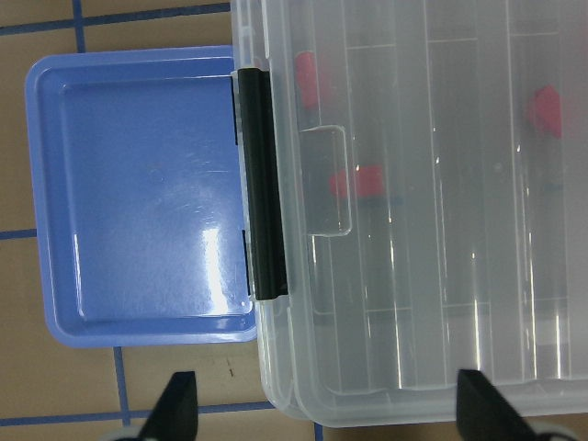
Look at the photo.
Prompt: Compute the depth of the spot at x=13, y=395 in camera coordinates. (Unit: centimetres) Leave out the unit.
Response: 52.9

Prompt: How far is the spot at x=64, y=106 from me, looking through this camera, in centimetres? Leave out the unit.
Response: 50.1

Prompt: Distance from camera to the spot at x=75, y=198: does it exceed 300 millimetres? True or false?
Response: True.

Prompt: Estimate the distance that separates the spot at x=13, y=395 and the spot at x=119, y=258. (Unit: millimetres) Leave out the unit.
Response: 225

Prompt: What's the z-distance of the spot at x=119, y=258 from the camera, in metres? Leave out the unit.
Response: 0.511

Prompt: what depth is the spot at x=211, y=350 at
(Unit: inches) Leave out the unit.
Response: 20.3

